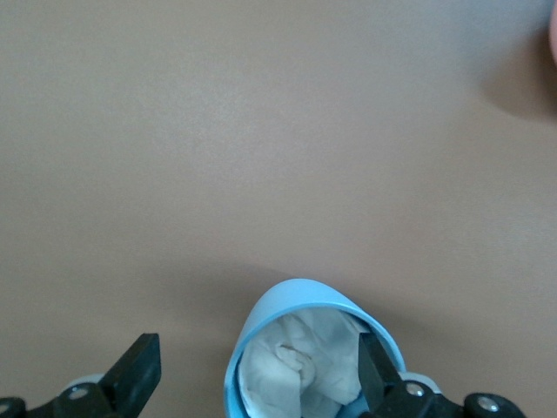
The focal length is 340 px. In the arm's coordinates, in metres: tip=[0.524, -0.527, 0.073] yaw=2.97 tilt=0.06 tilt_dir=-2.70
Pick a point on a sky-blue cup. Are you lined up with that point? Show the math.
Sky-blue cup: pixel (300, 305)
Going straight down, the gripper lands at: (261, 317)
Gap right in the picture ≈ 0.021 m
Gap up in the picture ≈ 0.015 m
Picture right, in the arm's axes = (cos(yaw), sin(yaw)) = (cos(2.97), sin(2.97)) = (-0.985, 0.171)
Picture up, in the arm's axes = (-sin(yaw), cos(yaw)) = (-0.171, -0.985)
Move = gap right * picture right + gap up * picture up = 0.021 * (-0.985, 0.171) + 0.015 * (-0.171, -0.985) = (-0.023, -0.011) m
New position = tip + move = (0.524, -0.527) + (-0.023, -0.011) = (0.501, -0.538) m
Distance to move = sqrt((-0.023)^2 + (-0.011)^2) = 0.025 m
Lined up (within 0.02 m)? 0.025 >= 0.02, so no
